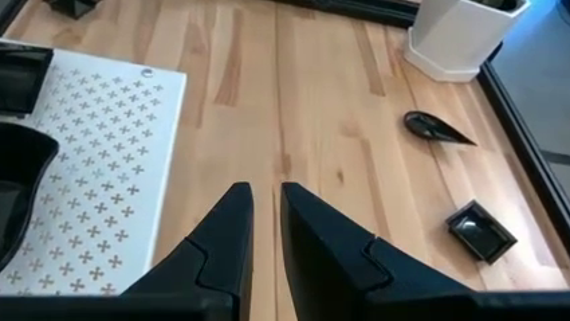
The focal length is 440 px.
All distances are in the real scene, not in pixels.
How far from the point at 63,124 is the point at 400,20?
676 mm

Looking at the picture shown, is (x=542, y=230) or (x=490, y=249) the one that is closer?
(x=490, y=249)

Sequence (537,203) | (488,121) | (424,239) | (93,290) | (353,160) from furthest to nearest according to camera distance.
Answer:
(488,121) > (537,203) > (353,160) > (424,239) > (93,290)

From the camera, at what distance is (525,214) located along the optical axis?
1.917ft

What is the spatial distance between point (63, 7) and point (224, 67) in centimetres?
25.1

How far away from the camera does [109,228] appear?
0.804 feet

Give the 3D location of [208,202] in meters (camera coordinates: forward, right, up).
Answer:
(0.459, -0.082, -0.043)

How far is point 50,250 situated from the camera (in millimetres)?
227

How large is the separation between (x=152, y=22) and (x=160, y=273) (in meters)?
0.63

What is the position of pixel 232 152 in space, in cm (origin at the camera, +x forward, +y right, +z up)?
(51.1, -6.2, 1.0)

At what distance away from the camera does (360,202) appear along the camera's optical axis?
52.0cm

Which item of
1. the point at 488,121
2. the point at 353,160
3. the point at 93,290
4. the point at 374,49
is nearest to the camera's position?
the point at 93,290

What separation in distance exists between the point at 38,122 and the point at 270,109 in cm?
33.9

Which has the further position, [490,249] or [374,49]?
[374,49]

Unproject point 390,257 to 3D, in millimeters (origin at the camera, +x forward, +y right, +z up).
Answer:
(72, 16, -15)

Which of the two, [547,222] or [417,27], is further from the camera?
[417,27]

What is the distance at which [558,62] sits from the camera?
2.90 metres

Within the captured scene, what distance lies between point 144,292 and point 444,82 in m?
0.74

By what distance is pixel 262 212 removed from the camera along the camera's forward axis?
471mm

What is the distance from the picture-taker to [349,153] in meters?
0.56

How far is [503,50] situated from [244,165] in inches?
109.61

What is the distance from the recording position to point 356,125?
60.5cm

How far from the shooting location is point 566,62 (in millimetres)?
2926
